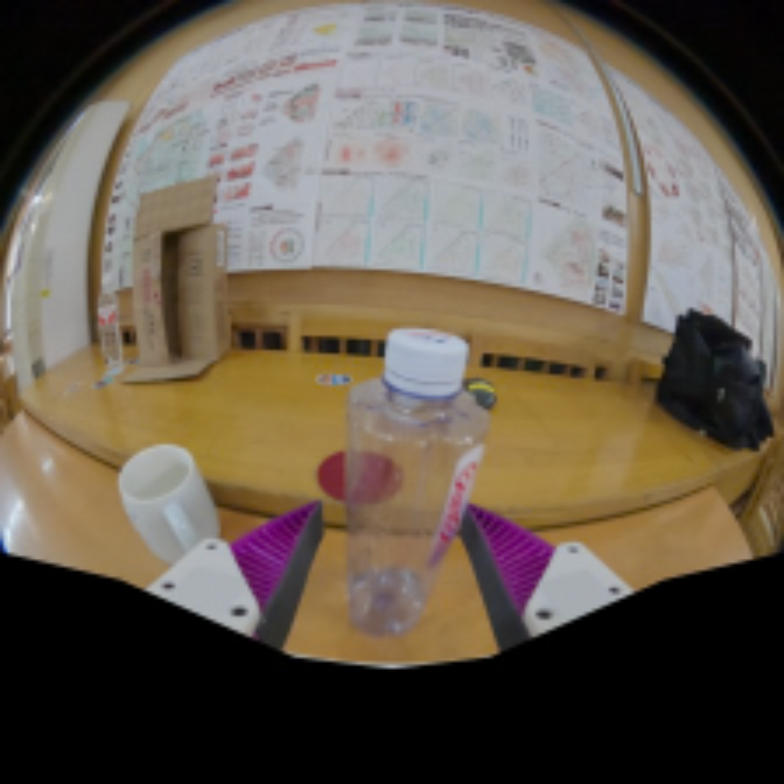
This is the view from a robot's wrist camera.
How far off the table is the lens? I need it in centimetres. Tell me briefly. It's 21.1 cm up.
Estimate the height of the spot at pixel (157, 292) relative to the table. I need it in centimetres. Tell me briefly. It's 17.1 cm up.
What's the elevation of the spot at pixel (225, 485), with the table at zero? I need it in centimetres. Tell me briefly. Its height is 0.0 cm.
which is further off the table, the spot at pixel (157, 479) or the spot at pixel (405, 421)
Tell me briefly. The spot at pixel (405, 421) is higher.
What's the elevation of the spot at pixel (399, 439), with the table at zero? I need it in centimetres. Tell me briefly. Its height is 15.0 cm.
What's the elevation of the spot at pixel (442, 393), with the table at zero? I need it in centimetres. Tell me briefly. It's 16.5 cm up.
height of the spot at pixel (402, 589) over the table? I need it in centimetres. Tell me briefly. It's 4.4 cm up.
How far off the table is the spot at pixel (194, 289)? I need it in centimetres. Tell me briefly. Its height is 16.4 cm.
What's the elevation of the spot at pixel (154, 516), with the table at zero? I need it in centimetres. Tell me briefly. Its height is 3.6 cm.
